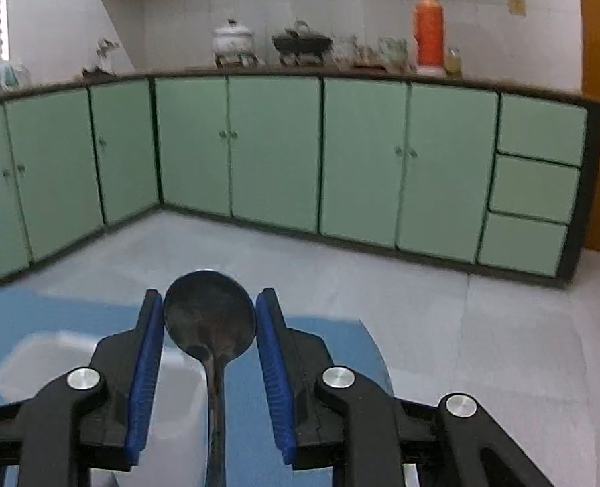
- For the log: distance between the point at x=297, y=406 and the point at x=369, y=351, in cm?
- approx. 44.2cm
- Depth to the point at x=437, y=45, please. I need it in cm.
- approx. 142.7cm
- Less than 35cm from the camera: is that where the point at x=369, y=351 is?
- nope
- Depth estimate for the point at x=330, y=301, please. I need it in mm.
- approx. 1498mm
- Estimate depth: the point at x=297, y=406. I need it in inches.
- approx. 2.9in
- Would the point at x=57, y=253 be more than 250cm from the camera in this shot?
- nope
